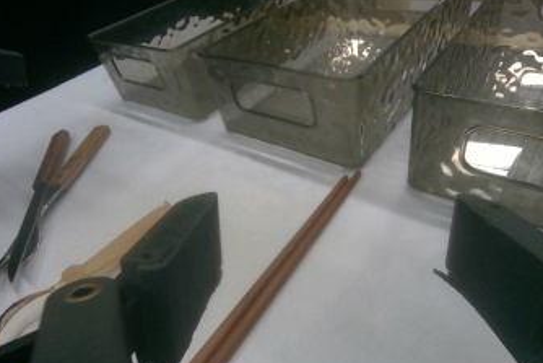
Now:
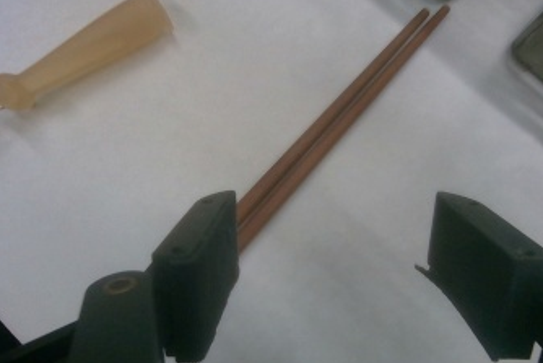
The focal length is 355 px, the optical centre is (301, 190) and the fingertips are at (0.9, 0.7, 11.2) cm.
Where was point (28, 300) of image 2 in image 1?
out of view
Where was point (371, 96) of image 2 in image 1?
[318, 232]
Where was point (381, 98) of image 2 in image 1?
[325, 231]
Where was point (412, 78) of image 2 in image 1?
[345, 215]
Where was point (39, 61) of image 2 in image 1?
[97, 252]
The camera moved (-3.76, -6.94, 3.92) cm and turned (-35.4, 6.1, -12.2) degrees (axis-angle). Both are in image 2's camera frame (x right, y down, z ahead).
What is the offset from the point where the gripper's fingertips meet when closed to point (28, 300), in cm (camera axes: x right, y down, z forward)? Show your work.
In image 1: out of view, so can't triangulate
Estimated depth ≈ 14.2 cm
Right of the camera ≈ -11.1 cm
Down from the camera ≈ 4.4 cm
Offset = (right, down, depth) - fingertips = (-11.1, 4.4, 14.2) - (0.9, 0.7, 11.2) = (-12.0, 3.7, 3.0) cm
Between the fingers? no
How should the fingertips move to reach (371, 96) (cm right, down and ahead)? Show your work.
In image 1: (318, 232)
Lens distortion: small
Without the rotation = (318, 232) rotated by (35.4, -6.1, 12.2) degrees = (295, -4)
Parallax in y = -4 - 96 = -100 px
Pixels from centre = -4 - 190 = -194 px
Depth = (focal length * move down - pixels from centre * move ahead) / parallax = (355 * (-6.94) - (-194) * 3.92) / (-100) = (-2463.7 - (-760.48)) / (-100) = -1703.22 / (-100) = 17.0 cm
Right of the camera = (x - centre x) * depth / focal length = (371 - 301) * 17.0 / 355 = 3.4 cm
Down from the camera = (y - centre y) * depth / focal length = (96 - 190) * 17.0 / 355 = -4.5 cm
Offset = (right, down, depth) - fingertips = (3.4, -4.5, 17.0) - (0.9, 0.7, 11.2) = (2.5, -5.2, 5.8) cm
Between the fingers? no
